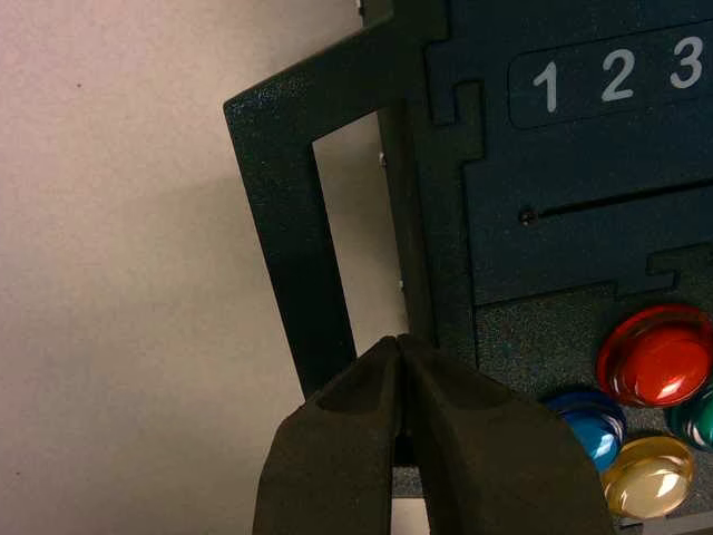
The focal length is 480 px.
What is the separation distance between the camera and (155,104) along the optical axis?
0.183 meters

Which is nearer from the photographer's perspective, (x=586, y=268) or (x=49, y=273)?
(x=586, y=268)

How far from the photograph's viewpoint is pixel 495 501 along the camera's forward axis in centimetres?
6.8

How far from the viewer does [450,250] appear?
4.44 inches

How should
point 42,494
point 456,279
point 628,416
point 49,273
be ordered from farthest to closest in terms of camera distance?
point 42,494, point 49,273, point 628,416, point 456,279

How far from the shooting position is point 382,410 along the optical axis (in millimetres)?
89

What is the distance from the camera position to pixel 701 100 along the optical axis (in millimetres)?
101

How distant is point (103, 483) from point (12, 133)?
0.178 meters

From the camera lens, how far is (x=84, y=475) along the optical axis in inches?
9.83

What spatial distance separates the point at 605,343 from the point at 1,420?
10.41 inches

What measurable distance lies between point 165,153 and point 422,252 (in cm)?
12.5

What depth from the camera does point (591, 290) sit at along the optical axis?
12.0 centimetres

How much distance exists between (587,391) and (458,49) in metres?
0.098

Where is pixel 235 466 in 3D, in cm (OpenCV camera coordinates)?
(-6.4, 10.5, 25.5)

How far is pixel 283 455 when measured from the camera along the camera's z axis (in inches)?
2.89

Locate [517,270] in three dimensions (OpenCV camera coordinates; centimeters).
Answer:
(3.9, 0.1, 11.6)

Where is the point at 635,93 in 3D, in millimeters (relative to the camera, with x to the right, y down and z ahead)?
(59, -37, 100)

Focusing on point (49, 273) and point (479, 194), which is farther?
point (49, 273)

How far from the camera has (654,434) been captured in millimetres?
144

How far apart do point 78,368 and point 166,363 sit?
4.0 centimetres

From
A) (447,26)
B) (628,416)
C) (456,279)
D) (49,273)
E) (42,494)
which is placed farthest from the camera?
(42,494)

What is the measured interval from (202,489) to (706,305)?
248mm

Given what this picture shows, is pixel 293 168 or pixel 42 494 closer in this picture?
pixel 293 168
